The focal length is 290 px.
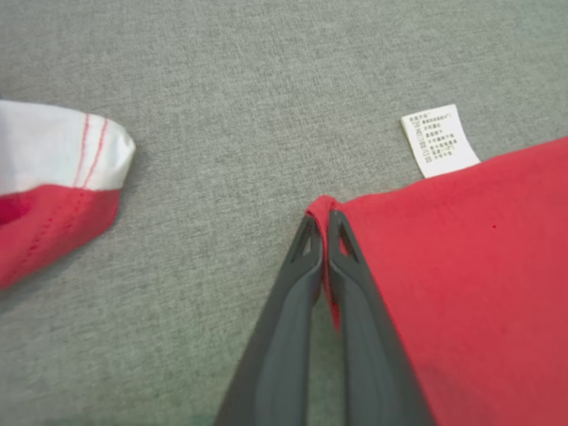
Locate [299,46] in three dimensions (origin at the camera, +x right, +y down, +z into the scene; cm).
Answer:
(0.7, -7.8, 13.2)

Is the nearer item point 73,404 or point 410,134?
point 73,404

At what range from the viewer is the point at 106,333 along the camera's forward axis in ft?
0.33

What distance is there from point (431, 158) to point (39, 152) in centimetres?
14.0

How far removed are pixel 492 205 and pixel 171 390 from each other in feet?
0.44

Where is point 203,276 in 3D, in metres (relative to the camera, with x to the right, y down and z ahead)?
(-0.027, 0.022, 0.103)

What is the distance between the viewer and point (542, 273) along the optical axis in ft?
0.33

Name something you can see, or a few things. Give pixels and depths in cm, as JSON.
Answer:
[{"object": "white care label", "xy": [439, 141], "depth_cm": 11.6}]

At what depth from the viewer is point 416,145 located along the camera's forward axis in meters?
0.12

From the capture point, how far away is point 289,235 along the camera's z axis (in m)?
0.11

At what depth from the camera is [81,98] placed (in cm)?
12.4

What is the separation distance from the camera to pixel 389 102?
122 mm

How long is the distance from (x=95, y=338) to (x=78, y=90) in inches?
3.90

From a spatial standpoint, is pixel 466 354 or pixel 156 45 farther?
pixel 156 45

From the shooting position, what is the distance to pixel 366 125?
4.68 inches

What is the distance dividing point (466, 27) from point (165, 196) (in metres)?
0.17

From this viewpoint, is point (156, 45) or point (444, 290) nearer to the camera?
point (444, 290)

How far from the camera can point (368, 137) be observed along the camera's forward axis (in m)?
0.12
